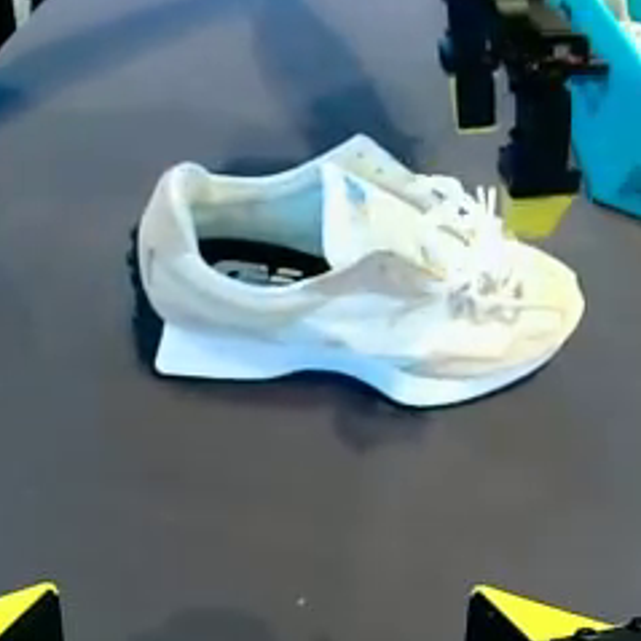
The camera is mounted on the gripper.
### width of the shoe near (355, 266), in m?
About 0.132 m.

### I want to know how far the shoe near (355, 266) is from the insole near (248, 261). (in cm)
About 9.2 cm.

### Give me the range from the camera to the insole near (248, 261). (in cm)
About 33.5 cm.

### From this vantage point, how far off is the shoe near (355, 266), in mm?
About 262 mm.

